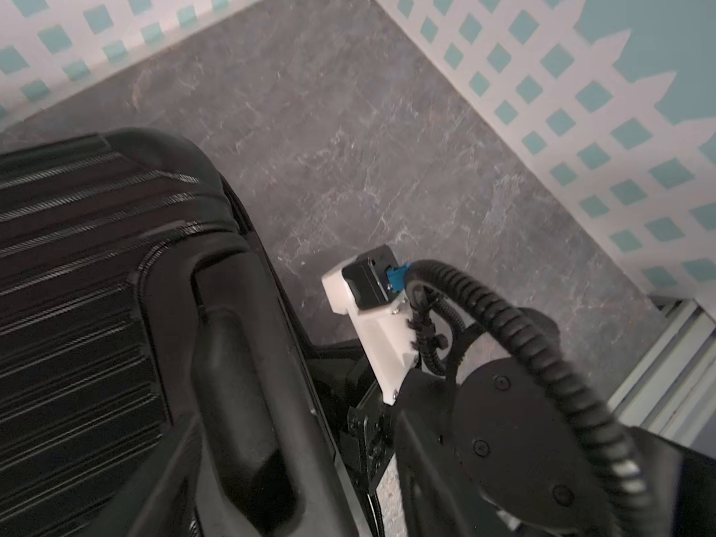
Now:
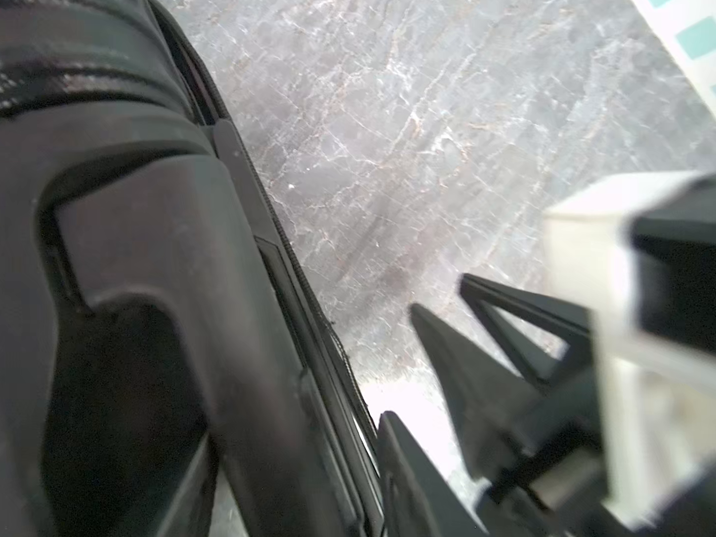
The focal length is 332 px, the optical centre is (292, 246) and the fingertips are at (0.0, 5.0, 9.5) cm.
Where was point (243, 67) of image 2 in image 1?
[272, 188]
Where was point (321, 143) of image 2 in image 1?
[323, 235]
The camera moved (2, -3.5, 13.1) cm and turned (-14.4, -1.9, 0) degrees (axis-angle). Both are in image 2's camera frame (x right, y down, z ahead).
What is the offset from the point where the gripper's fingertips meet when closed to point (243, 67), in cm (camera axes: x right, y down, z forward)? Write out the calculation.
Match in image 1: (272, 188)
Lens distortion: small, but non-square pixels can throw off triangulation
Depth ≈ 27.8 cm
Right of the camera ≈ -4.1 cm
Down from the camera ≈ -14.0 cm
From the fingertips = (right, down, depth) - fingertips = (-4.1, -14.0, 27.8) - (0.0, 5.0, 9.5) = (-4.1, -19.0, 18.3) cm
Would the fingertips close on that exact spot? no
